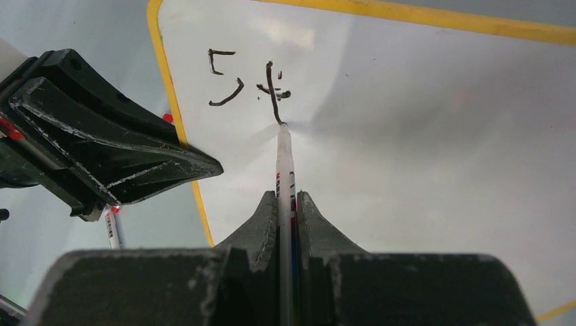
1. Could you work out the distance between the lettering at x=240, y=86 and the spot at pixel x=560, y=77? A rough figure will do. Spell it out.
one hundred sixty-five millimetres
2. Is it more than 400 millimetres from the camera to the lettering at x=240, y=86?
no
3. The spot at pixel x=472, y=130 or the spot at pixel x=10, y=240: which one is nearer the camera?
the spot at pixel x=472, y=130
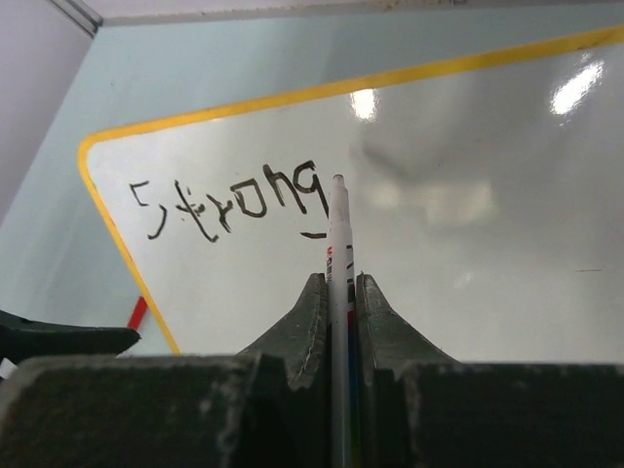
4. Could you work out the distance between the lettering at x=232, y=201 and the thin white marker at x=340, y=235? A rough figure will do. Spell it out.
one hundred eleven millimetres
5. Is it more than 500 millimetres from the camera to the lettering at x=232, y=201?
no
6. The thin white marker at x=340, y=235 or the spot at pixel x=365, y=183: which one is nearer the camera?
the thin white marker at x=340, y=235
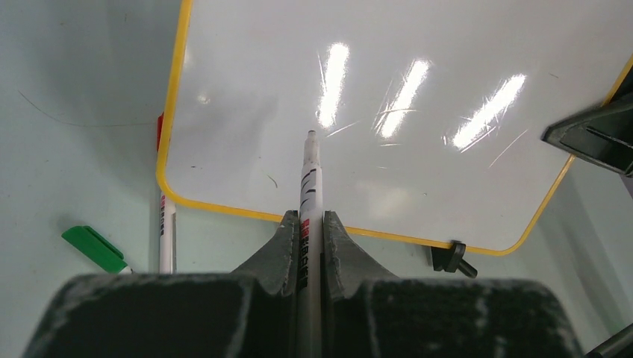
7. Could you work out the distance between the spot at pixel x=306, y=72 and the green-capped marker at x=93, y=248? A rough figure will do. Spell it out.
one hundred seventy-nine millimetres
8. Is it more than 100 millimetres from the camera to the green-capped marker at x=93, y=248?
yes
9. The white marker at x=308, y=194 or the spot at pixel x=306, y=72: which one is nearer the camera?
the white marker at x=308, y=194
